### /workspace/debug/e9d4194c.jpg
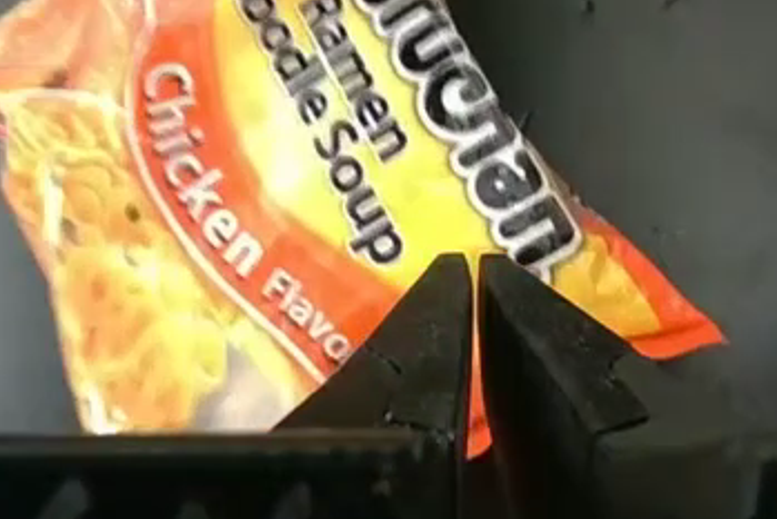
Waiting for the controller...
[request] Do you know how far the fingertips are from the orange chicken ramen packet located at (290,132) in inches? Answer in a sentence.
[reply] Right now, the orange chicken ramen packet located at (290,132) is 1.7 inches from the gripper tips.
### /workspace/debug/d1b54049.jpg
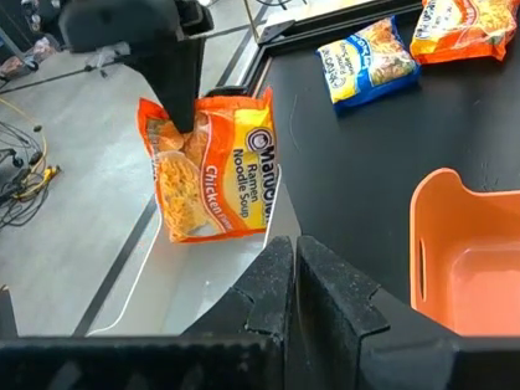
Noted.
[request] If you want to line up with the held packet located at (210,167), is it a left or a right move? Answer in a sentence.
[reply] To center on the held packet located at (210,167), the arm must translate left.
